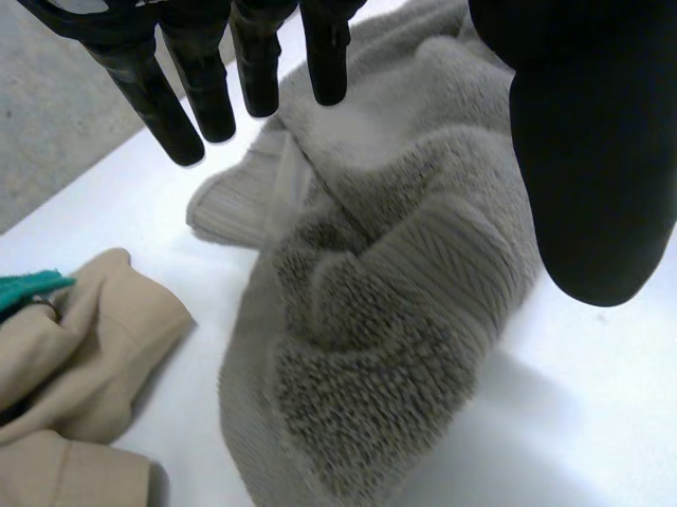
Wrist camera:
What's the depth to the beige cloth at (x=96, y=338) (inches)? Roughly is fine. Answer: That's 8 inches.
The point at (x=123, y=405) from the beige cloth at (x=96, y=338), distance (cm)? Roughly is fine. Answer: Straight line: 4 centimetres.
